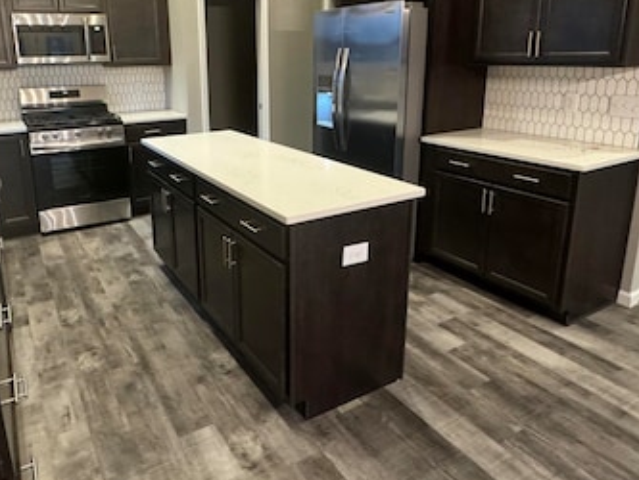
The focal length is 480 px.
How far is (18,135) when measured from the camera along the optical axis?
3.59 meters

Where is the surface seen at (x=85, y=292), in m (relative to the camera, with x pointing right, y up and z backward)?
(-1.56, -0.33, -3.08)

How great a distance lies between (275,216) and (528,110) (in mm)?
2385

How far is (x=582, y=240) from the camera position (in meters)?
2.81

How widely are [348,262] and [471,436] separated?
2.81ft

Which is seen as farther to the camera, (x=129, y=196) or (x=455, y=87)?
(x=129, y=196)

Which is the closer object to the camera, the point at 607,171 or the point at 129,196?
the point at 607,171

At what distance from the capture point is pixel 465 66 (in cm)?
337

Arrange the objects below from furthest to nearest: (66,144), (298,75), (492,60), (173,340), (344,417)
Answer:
(298,75) → (66,144) → (492,60) → (173,340) → (344,417)

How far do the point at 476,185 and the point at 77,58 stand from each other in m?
3.48

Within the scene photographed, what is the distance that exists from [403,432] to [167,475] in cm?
95

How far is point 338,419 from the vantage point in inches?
87.3

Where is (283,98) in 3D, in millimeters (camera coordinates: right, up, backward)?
(-425, 1573, -5100)

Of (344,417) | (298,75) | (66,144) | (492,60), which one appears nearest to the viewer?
(344,417)

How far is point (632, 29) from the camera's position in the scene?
2.59 meters

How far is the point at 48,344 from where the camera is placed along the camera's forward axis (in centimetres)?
256

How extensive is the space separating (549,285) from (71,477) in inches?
98.6

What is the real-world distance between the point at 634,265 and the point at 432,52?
1744 millimetres

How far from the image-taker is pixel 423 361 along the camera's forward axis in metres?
2.61

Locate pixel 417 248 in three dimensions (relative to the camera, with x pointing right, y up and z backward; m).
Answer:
(0.67, -0.02, -3.62)

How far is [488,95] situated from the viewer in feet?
11.8

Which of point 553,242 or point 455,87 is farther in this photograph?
point 455,87

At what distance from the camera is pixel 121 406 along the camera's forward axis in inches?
86.5
